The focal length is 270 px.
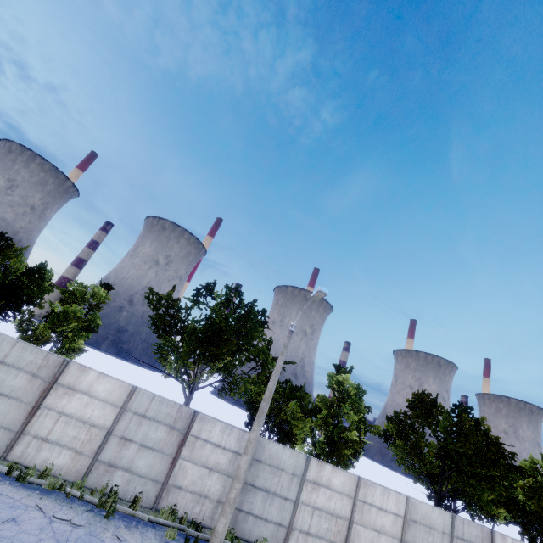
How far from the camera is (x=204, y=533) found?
34.9ft

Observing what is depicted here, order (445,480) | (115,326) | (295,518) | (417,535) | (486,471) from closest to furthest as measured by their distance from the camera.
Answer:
(295,518), (417,535), (486,471), (445,480), (115,326)

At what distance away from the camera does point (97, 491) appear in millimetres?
10383

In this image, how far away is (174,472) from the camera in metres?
11.2

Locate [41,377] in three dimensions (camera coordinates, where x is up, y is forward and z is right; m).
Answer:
(-4.21, 10.82, -9.18)

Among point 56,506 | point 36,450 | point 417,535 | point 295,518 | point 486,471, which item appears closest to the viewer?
point 56,506

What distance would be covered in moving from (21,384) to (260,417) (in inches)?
373

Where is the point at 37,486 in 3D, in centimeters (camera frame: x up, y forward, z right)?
(-733, 926, -797)

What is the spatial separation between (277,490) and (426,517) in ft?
26.8

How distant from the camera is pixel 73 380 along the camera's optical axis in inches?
440

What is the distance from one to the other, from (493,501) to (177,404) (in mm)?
21416

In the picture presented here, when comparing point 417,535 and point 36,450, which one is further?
point 417,535

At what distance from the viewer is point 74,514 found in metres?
8.68

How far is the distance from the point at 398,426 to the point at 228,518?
14313mm

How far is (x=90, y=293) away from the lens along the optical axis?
17.6m

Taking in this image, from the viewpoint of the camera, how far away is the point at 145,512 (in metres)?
10.4

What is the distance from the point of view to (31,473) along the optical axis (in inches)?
368

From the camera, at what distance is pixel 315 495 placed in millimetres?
12555

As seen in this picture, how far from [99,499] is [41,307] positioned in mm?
13707

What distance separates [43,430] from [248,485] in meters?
8.53

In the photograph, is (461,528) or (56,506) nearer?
(56,506)

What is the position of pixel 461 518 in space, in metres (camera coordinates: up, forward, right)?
(-13.16, 14.45, 10.09)

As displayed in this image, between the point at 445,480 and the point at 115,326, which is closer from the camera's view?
the point at 445,480
